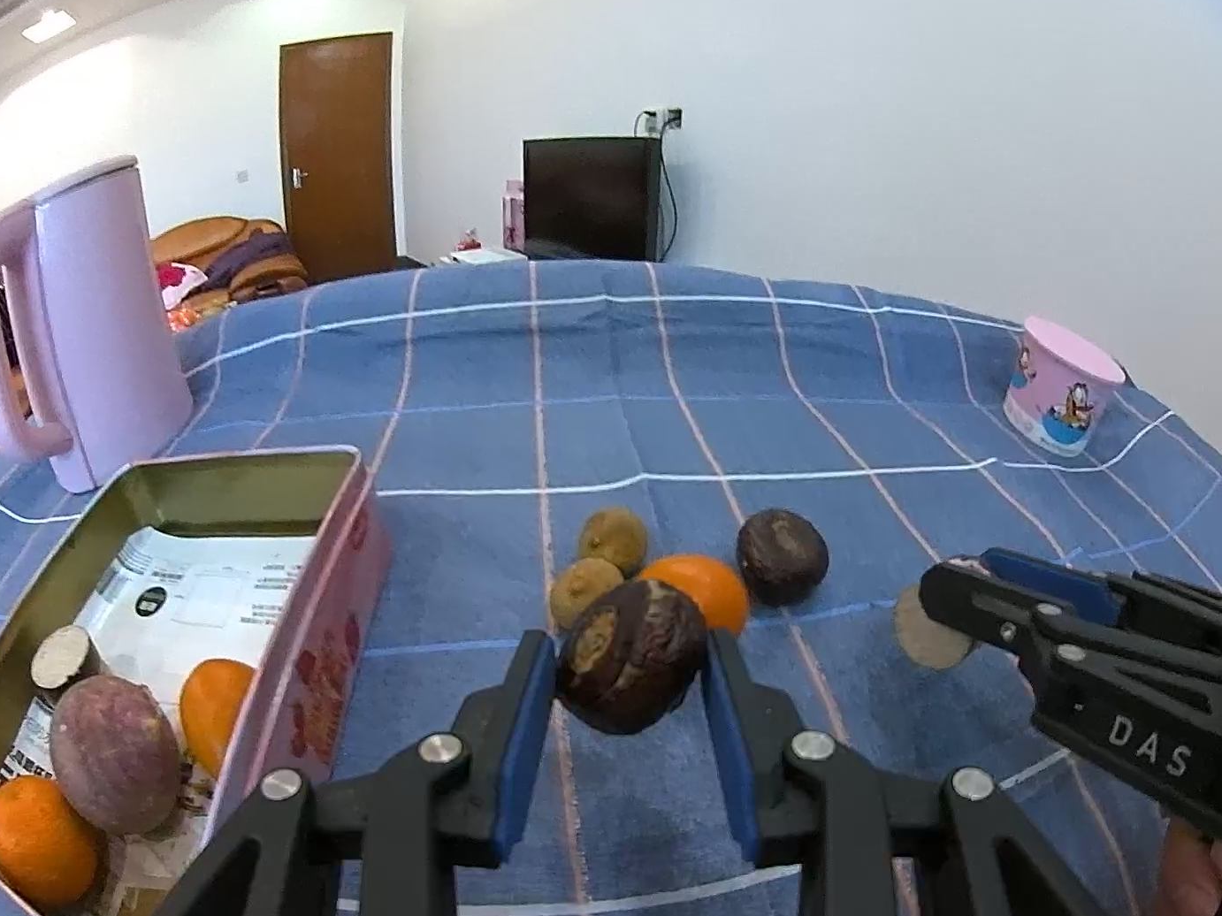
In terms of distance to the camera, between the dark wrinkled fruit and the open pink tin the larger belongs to the open pink tin.
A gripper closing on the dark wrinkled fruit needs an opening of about 1.1 inches.
